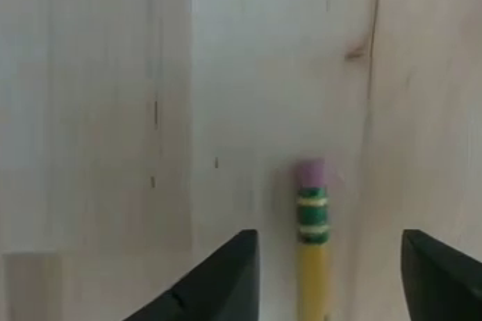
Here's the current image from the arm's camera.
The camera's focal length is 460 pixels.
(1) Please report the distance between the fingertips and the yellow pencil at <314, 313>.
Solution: Around 24 millimeters to the yellow pencil at <314, 313>.
